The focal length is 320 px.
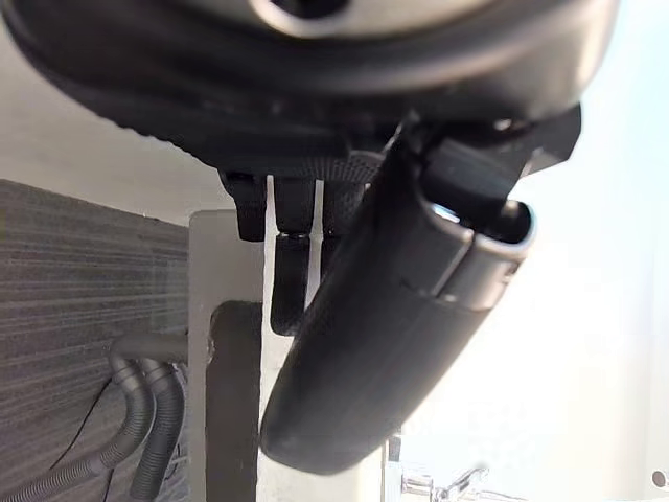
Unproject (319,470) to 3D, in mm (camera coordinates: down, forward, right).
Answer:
(53, 81, -7)

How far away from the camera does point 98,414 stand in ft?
2.710

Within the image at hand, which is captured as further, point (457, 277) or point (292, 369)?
point (292, 369)

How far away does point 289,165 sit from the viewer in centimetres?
7.3

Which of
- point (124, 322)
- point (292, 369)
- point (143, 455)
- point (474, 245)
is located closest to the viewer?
point (474, 245)

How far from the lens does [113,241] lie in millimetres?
862

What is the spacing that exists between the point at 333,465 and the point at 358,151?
0.074 meters

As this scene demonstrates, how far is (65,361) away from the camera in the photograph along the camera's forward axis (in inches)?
29.25

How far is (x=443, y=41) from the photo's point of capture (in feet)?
0.134

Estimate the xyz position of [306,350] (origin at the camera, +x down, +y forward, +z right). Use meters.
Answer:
(0.019, 0.067, -0.009)

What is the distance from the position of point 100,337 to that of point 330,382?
100.8 cm

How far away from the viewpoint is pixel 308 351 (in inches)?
2.63

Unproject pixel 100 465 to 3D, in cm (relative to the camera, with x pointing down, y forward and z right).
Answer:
(41.4, 64.1, -50.5)

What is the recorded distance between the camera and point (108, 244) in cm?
84.9

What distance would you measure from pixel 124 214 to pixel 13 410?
516 mm

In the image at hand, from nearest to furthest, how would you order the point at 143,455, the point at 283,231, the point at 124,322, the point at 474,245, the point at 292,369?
the point at 474,245
the point at 292,369
the point at 283,231
the point at 143,455
the point at 124,322

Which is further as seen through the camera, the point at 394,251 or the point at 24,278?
the point at 24,278

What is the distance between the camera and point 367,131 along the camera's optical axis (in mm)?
54

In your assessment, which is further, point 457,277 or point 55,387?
point 55,387

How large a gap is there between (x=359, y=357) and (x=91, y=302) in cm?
99.5

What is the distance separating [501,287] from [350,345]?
0.029 m

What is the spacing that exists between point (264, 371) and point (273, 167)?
0.253 feet

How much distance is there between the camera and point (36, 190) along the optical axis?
0.689 metres
